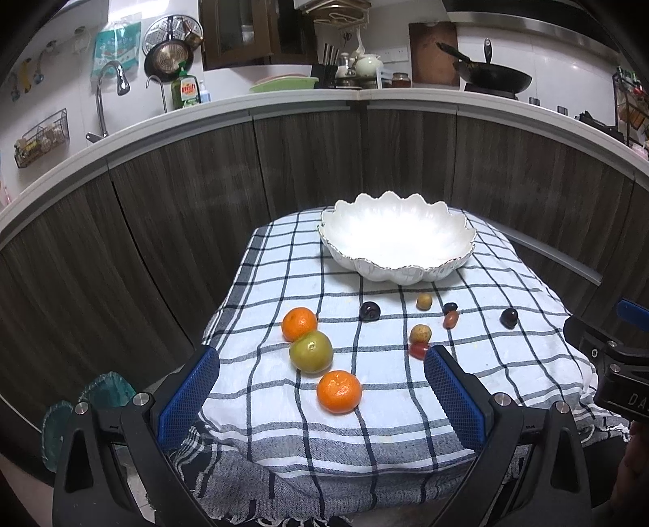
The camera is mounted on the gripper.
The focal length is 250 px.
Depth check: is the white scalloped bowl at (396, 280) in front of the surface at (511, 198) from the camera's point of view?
yes
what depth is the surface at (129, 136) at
Around 35.8 cm.
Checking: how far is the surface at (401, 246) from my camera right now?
Estimated at 46.3 cm.
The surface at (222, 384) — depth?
Approximately 25.7 cm.
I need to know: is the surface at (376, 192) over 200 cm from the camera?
no
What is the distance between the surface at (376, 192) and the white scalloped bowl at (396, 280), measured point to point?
About 70.0 cm.
